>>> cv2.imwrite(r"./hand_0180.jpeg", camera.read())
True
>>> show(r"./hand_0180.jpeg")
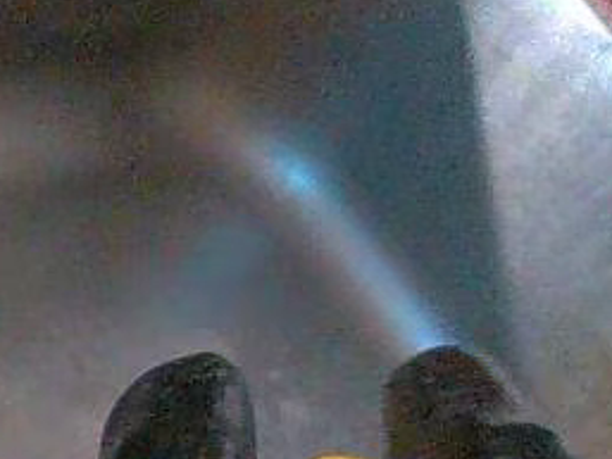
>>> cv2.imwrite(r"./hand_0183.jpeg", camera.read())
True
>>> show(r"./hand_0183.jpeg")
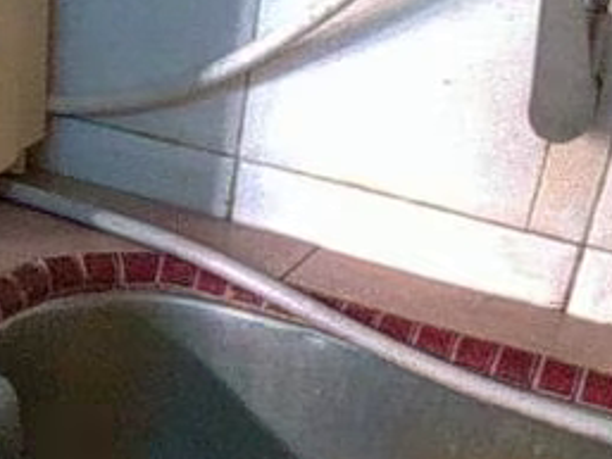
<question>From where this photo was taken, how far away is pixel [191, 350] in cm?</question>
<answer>47.2 cm</answer>
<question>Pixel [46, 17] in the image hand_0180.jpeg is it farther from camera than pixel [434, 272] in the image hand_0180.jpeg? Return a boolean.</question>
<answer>false</answer>
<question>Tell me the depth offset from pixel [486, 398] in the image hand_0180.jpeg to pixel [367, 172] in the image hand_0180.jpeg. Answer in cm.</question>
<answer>30.5 cm</answer>
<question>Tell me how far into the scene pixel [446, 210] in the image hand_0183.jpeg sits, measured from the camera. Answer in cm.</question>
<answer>51.2 cm</answer>
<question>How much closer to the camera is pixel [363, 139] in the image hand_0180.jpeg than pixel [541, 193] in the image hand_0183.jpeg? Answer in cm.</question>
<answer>10.6 cm</answer>
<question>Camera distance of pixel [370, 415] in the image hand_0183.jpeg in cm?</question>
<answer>45.1 cm</answer>
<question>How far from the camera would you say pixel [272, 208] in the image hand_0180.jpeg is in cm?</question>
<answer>39.2 cm</answer>
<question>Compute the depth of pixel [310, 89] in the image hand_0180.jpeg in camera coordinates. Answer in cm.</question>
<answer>38.8 cm</answer>
